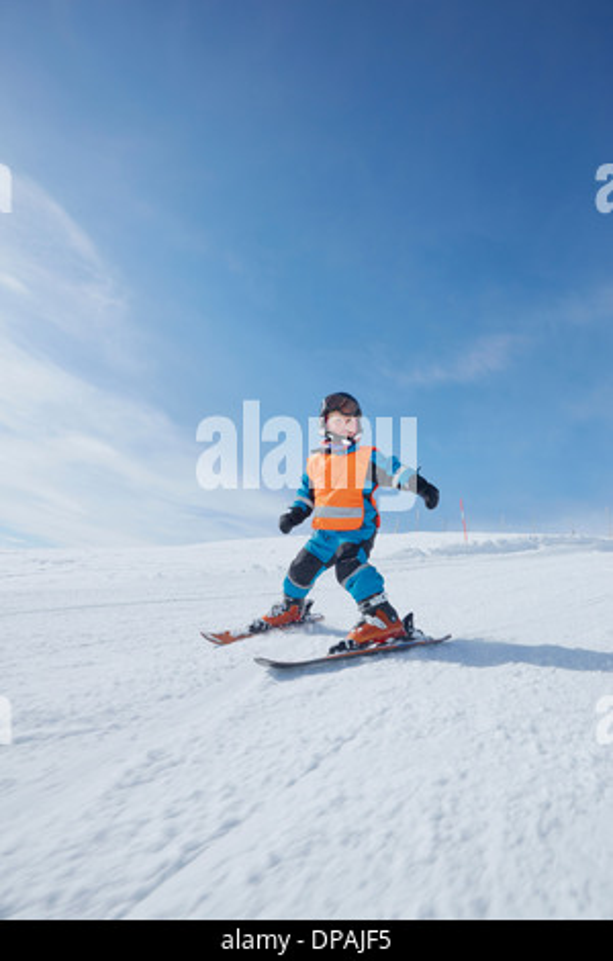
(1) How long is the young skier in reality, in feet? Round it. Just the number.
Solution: 4
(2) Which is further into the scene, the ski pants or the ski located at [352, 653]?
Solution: ski pants
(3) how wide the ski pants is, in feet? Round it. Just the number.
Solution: 1
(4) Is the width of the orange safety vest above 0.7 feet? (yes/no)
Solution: Yes
